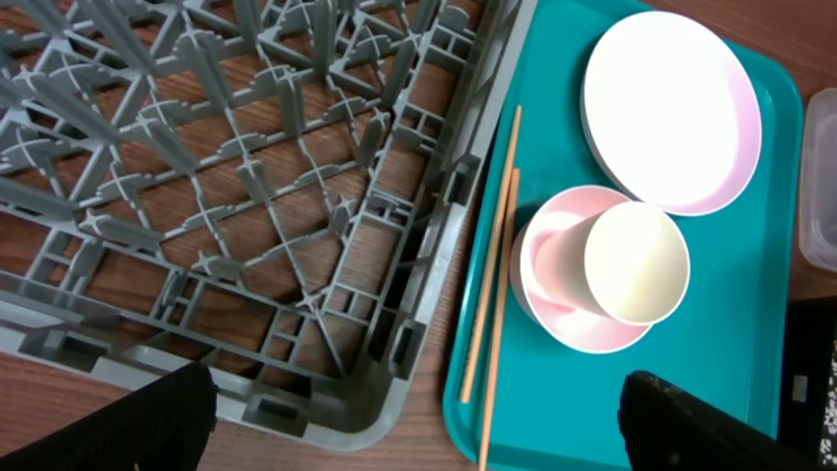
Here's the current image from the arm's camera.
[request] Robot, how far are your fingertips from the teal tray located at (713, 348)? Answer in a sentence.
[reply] The teal tray located at (713, 348) is 389 millimetres away.
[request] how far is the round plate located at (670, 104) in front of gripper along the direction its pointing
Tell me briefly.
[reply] Estimated 332 millimetres.
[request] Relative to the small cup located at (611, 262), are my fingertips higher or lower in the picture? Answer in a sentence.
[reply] In the picture, the fingertips appear lower than the small cup located at (611, 262).
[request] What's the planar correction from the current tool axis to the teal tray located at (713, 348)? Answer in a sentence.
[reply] To line the gripper up with the teal tray located at (713, 348) in its own frame, it should move 262 millimetres to the right and 182 millimetres down.
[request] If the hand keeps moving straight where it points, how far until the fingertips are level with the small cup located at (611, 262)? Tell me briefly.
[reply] Looks like 159 millimetres.
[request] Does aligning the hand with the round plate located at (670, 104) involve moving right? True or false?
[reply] true
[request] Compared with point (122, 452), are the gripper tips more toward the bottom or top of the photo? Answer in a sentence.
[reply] The gripper tips are nearer the top of the photo than point (122, 452).
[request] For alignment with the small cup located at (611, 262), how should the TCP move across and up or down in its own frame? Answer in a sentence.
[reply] Aligning the claw with the small cup located at (611, 262) in the end effector's frame takes 119 millimetres to the right and 58 millimetres down.
